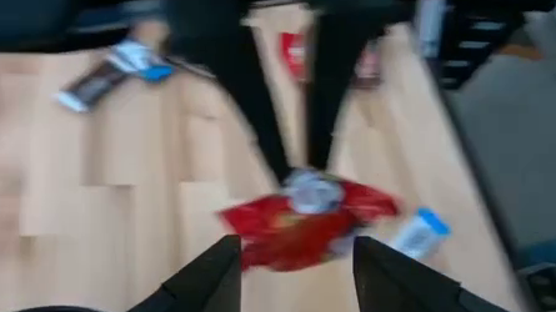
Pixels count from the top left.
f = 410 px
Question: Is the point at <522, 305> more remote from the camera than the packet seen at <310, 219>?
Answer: yes

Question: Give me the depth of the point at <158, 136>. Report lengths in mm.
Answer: approximately 397 millimeters

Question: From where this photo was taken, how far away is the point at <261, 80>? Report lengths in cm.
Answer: approximately 13.0 centimeters

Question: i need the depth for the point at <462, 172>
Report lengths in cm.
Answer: approximately 46.1 centimeters

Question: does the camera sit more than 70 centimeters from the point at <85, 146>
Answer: no

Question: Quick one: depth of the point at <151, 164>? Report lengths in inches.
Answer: approximately 14.9 inches

